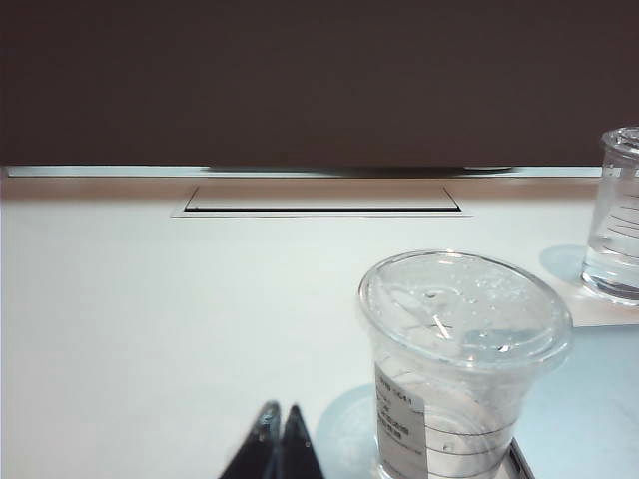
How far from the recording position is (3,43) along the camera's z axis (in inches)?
24.07

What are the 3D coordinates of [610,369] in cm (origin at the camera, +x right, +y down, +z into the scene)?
(20.0, 9.1, 32.2)

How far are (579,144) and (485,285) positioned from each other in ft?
2.06

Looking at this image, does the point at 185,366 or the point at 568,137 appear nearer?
the point at 185,366

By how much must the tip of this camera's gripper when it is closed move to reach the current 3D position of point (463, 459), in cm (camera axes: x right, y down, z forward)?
(7.2, 6.3, 11.4)

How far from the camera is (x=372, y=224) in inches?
23.23

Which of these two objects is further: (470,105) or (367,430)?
(470,105)

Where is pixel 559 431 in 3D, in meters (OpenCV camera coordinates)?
(0.140, 0.116, 0.276)

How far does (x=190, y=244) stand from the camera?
52.9 cm

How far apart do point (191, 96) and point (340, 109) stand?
21.9 cm

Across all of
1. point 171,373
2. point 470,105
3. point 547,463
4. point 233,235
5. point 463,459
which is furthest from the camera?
point 470,105

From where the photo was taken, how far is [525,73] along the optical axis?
66.2cm

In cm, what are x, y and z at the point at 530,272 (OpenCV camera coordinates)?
(21.5, 3.4, 48.3)

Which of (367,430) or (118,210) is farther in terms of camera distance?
(118,210)

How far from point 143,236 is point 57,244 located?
0.302 ft

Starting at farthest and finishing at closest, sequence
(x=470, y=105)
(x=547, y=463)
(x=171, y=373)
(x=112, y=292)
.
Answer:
(x=470, y=105) → (x=112, y=292) → (x=171, y=373) → (x=547, y=463)

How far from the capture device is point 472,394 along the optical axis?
0.19 meters

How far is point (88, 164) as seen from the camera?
0.71 metres

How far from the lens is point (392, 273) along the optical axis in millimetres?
217

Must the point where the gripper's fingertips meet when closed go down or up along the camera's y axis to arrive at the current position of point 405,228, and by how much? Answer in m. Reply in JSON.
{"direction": "up", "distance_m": 0.054}

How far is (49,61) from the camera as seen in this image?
0.63m

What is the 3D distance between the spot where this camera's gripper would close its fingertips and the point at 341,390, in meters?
0.25

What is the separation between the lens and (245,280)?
18.16 inches

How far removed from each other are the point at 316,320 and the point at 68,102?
20.40 inches

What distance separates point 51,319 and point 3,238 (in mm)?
210

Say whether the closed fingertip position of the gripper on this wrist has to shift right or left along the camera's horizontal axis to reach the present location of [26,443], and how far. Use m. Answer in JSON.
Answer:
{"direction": "left", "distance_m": 0.181}

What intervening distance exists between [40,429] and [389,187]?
54.9cm
